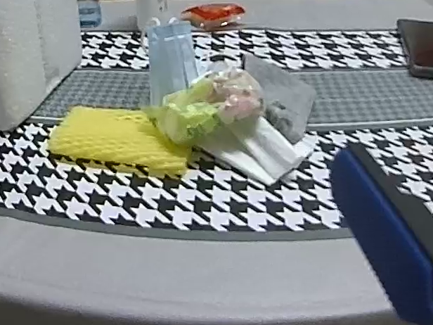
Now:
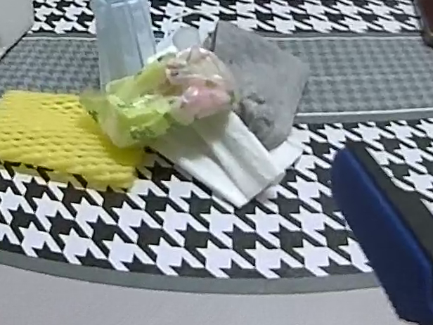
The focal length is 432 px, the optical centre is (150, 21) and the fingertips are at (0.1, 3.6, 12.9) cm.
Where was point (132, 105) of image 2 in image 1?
[187, 110]
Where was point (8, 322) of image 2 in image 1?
[94, 271]
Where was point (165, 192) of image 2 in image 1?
[211, 177]
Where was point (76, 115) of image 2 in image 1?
[136, 124]
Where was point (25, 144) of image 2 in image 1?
[97, 143]
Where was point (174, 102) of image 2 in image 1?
[219, 106]
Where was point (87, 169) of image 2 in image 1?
[150, 159]
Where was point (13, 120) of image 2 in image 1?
[82, 128]
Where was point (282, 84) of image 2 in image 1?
[297, 101]
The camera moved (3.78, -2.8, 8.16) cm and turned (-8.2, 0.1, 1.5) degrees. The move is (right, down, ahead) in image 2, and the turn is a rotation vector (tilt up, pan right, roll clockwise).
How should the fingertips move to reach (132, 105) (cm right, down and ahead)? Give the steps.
Same point in image 1: (187, 110)
Lens distortion: small
Without the rotation = (187, 110) rotated by (8.2, -0.1, -1.5) degrees = (187, 46)
Shift in y = 46 - 105 = -59 px
Pixels from centre = 46 - 21 = 25 px
Depth = (focal length × move down - pixels from centre × move ahead) / shift = (432 × (-2.8) - 25 × 8.16) / (-59) = (-1209.6 - 204) / (-59) = -1413.6 / (-59) = 24.0 cm
Right of the camera = (x - centre x) × depth / focal length = (132 - 150) × 24.0 / 432 = -1.0 cm
Down from the camera = (y - centre y) × depth / focal length = (105 - 21) × 24.0 / 432 = 4.7 cm
Offset = (right, down, depth) - fingertips = (-1.0, 4.7, 24.0) - (0.1, 3.6, 12.9) = (-1.1, 1.1, 11.1) cm
Would the fingertips close on that exact spot? no
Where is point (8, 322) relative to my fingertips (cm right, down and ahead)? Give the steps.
Same point in image 1: (94, 271)
Lens distortion: too large to triangulate
Estimated depth ≈ 16.0 cm
Right of the camera ≈ -6.7 cm
Down from the camera ≈ 14.3 cm
Offset = (right, down, depth) - fingertips = (-6.7, 14.3, 16.0) - (0.1, 3.6, 12.9) = (-6.8, 10.7, 3.1) cm
Would the fingertips close on that exact spot? no
